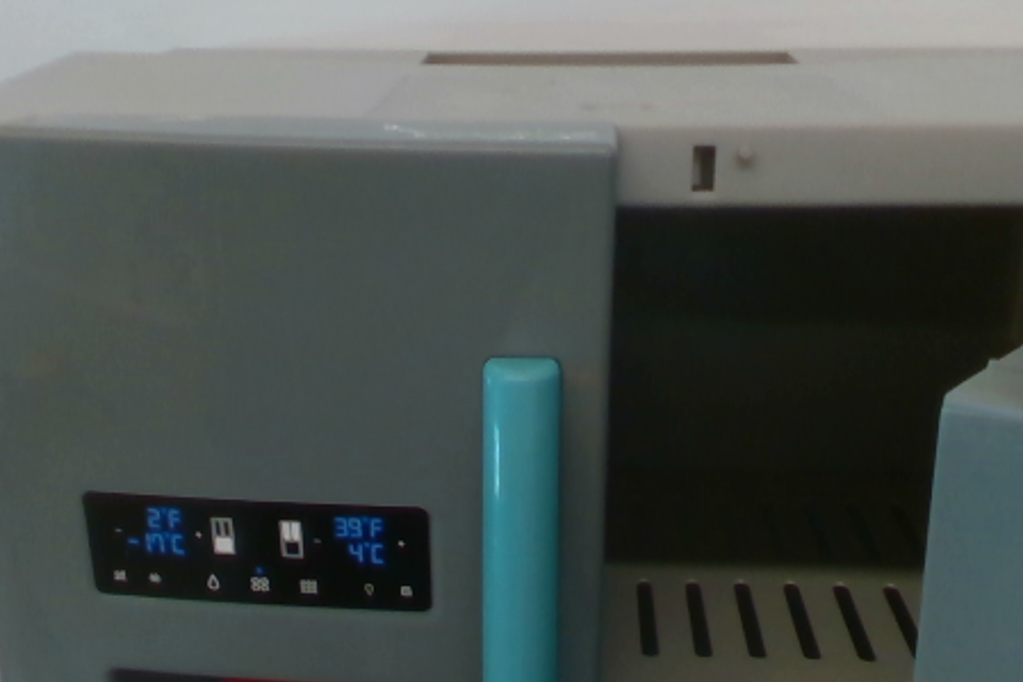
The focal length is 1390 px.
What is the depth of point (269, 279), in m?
0.303
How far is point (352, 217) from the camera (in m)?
0.298
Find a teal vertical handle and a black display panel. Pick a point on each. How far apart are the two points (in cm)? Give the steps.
Teal vertical handle: at (520, 582), depth ~ 31.4 cm
Black display panel: at (258, 553), depth ~ 33.0 cm
Gap across the image ~ 6.2 cm
Depth gap = 33.0 - 31.4 = 1.6 cm
Straight-line distance = sqrt(gap across the image**2 + depth gap**2) = sqrt(6.2**2 + 1.6**2) = 6.4 cm
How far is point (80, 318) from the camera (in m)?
0.309
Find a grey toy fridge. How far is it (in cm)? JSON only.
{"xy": [272, 309], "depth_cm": 30.6}
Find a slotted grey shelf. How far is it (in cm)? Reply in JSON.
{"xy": [762, 639], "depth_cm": 42.6}
